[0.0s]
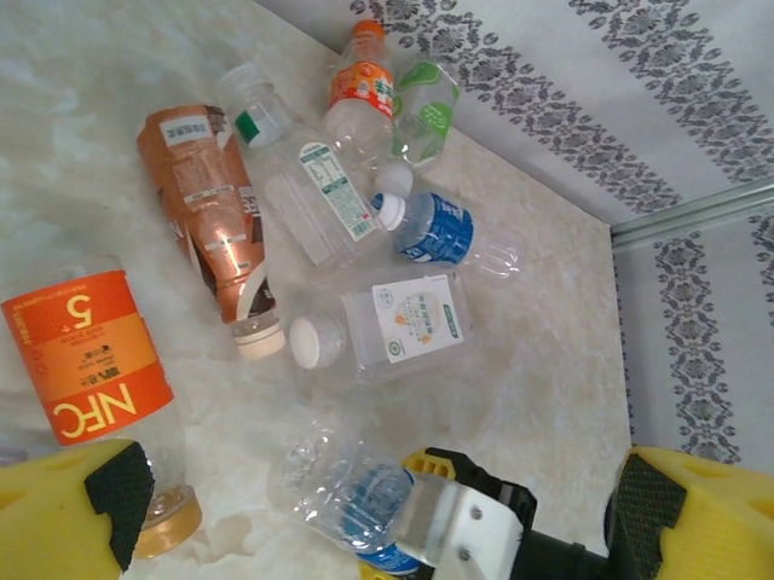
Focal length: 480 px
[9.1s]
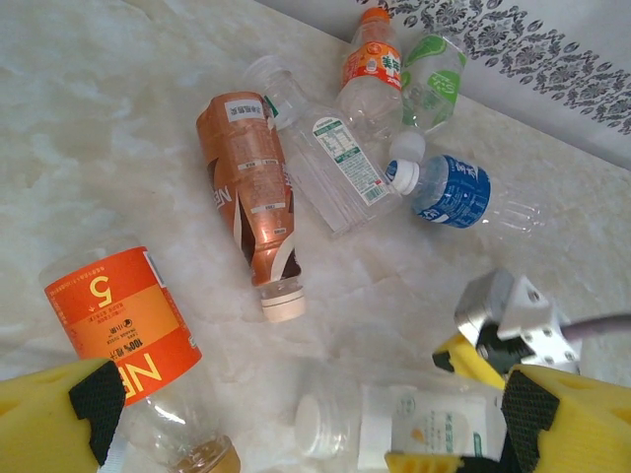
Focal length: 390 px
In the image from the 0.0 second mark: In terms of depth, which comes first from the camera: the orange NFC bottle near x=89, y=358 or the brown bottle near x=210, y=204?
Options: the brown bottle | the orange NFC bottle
the orange NFC bottle
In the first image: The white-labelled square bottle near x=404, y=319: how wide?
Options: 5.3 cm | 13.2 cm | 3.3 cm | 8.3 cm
8.3 cm
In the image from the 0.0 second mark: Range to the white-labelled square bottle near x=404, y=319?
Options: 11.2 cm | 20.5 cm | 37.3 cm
37.3 cm
